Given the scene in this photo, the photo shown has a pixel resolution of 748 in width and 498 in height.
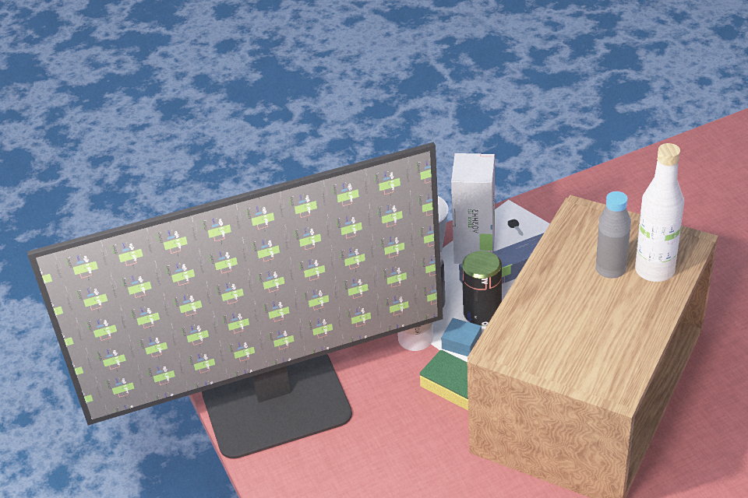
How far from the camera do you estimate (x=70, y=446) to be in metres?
2.810

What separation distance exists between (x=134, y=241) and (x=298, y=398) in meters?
0.453

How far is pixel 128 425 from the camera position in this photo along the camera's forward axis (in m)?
2.844

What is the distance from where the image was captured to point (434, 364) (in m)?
2.031

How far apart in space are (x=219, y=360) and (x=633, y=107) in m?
2.016

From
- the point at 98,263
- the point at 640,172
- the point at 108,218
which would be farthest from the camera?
the point at 108,218

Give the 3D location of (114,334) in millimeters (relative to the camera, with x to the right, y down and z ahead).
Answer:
(-378, 125, 1815)

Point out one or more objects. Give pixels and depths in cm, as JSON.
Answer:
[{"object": "can", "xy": [481, 286], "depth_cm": 206.4}, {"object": "block", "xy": [460, 337], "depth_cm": 207.9}]

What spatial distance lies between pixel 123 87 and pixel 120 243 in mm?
2214

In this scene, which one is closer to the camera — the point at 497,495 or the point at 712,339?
the point at 497,495

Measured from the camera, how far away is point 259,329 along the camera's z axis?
75.06 inches

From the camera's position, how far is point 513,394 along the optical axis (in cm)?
179.1

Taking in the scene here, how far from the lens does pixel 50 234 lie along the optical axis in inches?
131.79

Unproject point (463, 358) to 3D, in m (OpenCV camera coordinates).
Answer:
(0.149, 0.183, 2.082)

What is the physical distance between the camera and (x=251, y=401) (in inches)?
79.97

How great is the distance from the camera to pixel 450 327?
209.8 cm

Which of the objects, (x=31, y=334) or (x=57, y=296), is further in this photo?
(x=31, y=334)

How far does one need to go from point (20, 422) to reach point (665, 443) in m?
1.582
